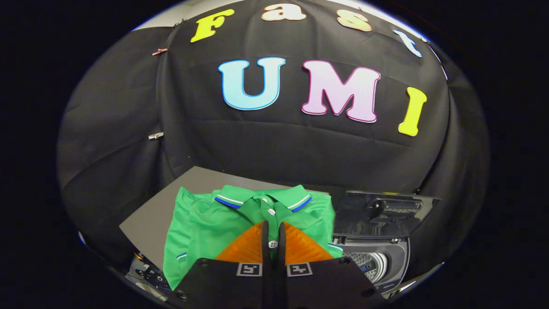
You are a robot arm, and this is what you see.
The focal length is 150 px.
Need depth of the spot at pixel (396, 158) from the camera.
Maybe 64.5 cm.
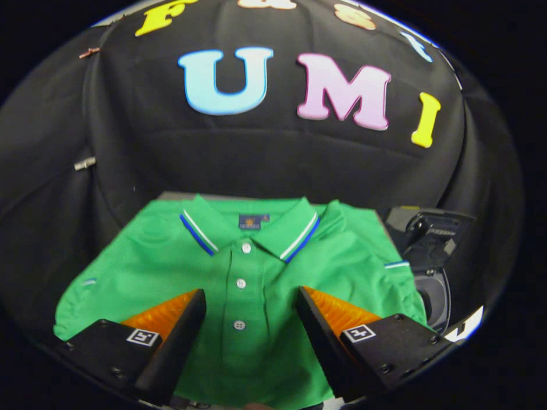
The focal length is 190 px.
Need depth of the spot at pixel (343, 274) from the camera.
Maybe 16.7 cm.
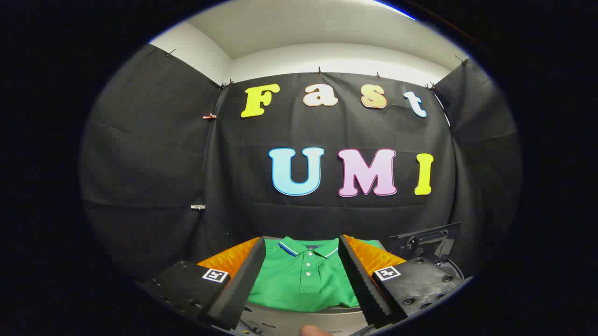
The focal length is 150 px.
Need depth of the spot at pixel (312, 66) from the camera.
Maybe 97.5 cm.
